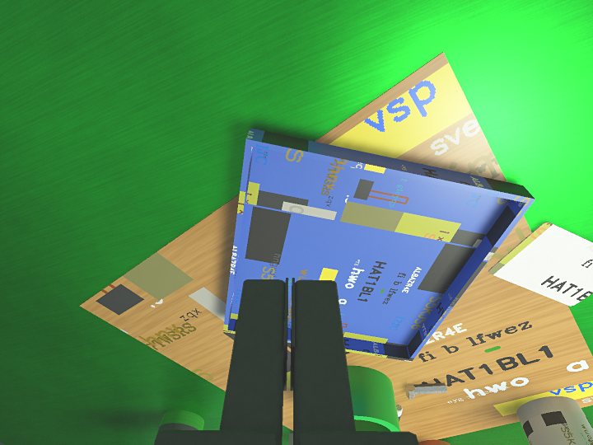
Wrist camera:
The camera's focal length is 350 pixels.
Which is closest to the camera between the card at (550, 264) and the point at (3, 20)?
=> the point at (3, 20)
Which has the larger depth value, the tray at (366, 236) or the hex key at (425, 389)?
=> the hex key
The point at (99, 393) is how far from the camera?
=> roughly 16.2 in
